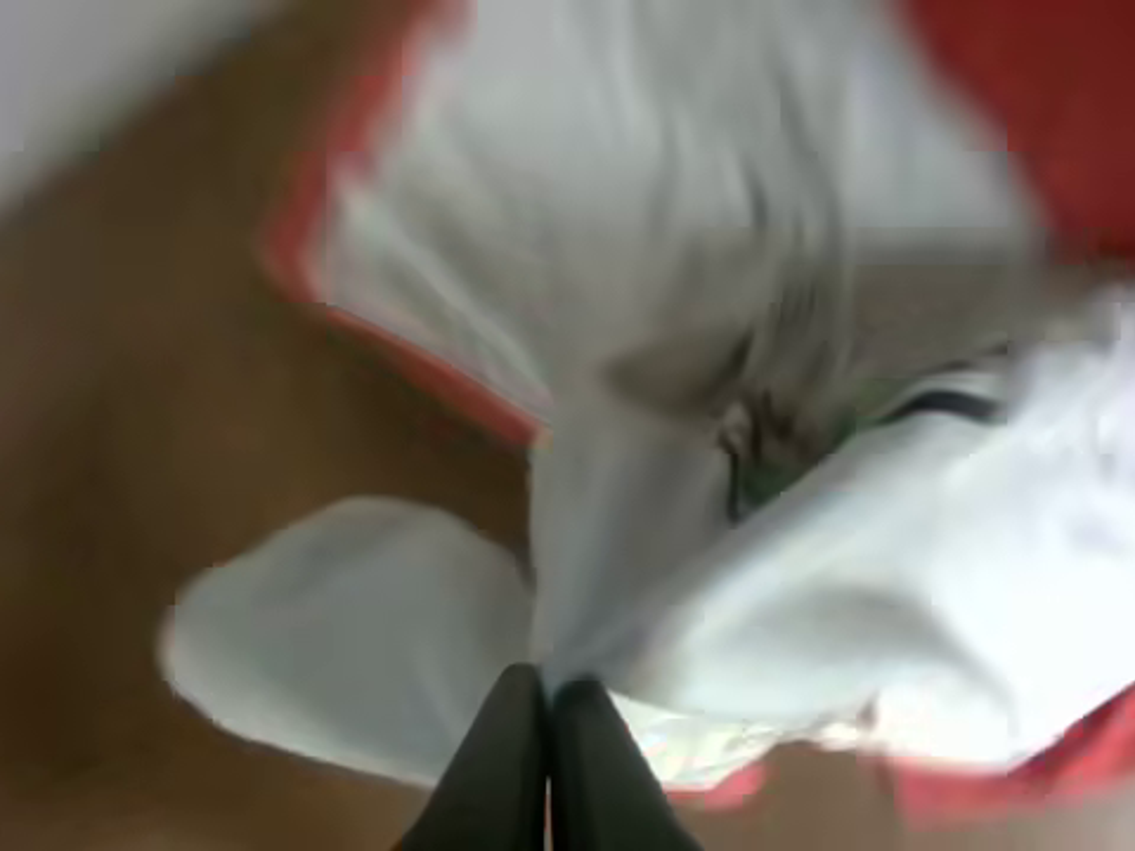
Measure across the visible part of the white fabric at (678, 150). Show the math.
Actual size ≈ 30.7 cm
Endpoints: (309, 277), (920, 68)
Apparent size = √((920 − 309)² + (277 − 68)²) = 646 px
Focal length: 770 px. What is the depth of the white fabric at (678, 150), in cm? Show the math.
Depth = focal length × actual size ÷ apparent size = 770 × 30.7 ÷ 646 = 36.6 cm
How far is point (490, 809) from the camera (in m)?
0.060
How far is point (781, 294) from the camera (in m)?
0.335
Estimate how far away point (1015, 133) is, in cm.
30.6
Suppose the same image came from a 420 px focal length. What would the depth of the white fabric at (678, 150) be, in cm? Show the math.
Depth = focal length × actual size ÷ apparent size = 420 × 30.7 ÷ 646 = 20.0 cm
